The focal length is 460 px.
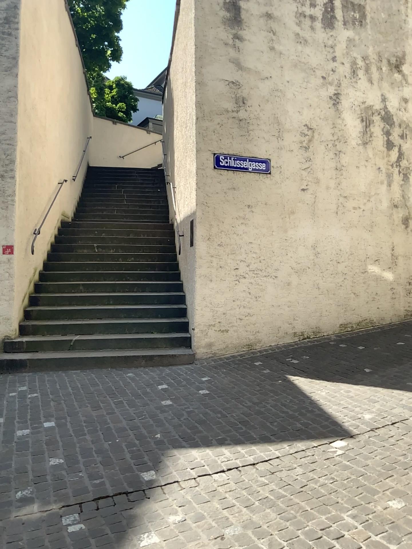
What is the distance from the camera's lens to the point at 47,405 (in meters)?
4.36

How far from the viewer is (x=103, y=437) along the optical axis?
371 cm

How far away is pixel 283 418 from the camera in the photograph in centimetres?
406

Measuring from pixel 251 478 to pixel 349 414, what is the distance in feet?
4.67

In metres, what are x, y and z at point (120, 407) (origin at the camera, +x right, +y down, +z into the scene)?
(-0.82, 1.27, 4.33)

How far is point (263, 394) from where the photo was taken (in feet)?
15.2

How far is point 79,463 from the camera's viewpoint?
3.30 metres

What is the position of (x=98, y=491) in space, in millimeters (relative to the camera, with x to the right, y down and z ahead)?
(-696, 1405, 2945)

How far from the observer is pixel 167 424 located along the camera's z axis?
13.0ft

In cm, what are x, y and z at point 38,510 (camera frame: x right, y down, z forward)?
(-101, 142, 274)

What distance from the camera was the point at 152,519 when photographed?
2613 millimetres

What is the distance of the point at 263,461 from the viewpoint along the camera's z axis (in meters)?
3.31

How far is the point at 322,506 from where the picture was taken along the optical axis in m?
2.66

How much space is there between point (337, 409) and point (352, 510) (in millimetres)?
1641
